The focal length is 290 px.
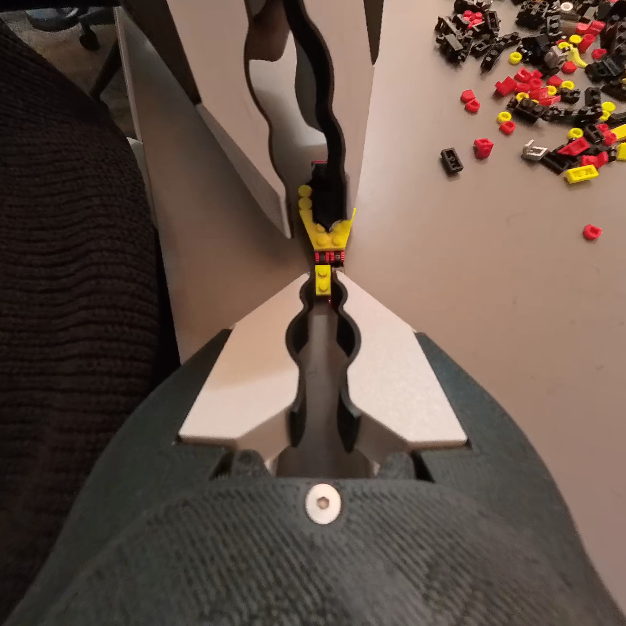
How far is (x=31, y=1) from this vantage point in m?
0.207

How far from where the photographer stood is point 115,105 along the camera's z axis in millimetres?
1083

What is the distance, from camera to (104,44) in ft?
3.854

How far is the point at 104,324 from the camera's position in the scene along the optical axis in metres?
0.131

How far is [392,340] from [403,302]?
0.243 feet

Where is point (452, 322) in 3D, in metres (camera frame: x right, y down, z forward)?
(0.075, 0.004, 0.154)

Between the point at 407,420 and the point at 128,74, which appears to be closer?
the point at 407,420

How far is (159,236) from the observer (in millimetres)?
173

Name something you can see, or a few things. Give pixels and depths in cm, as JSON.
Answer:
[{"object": "single red brick", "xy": [591, 232], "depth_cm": 16.3}]

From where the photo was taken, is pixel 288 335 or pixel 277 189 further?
pixel 277 189

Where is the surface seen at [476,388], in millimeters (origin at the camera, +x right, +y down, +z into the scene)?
(42, 19, 75)

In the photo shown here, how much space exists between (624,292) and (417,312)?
11.5 centimetres

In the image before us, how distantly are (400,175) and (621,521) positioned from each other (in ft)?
0.662

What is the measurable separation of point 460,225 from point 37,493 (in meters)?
0.226

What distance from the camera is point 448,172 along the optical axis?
0.176m

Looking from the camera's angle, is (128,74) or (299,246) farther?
(128,74)

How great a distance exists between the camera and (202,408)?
0.237 ft

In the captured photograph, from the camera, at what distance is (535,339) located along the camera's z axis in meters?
0.150
